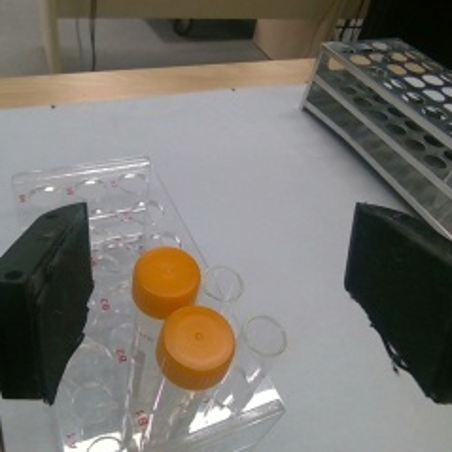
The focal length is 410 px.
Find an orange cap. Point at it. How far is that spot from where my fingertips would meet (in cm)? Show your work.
Where the fingertips would meet: pixel (214, 248), depth ~ 11.2 cm
Orange cap: pixel (195, 347), depth ~ 10.8 cm
Ahead = object depth - fingertip depth = 10.8 - 11.2 = -0.4 cm
Right of the fingertips ~ -0.5 cm
Down from the fingertips ~ 2.6 cm
Straight-line distance = sqrt(ahead**2 + right**2 + down**2) = sqrt((-0.4)**2 + (-0.5)**2 + 2.6**2) = 2.7 cm
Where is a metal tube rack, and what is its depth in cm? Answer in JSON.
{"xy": [407, 112], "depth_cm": 32.9}
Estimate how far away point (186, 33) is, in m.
2.26
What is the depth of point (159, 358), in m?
0.11
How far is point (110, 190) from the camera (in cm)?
22.2
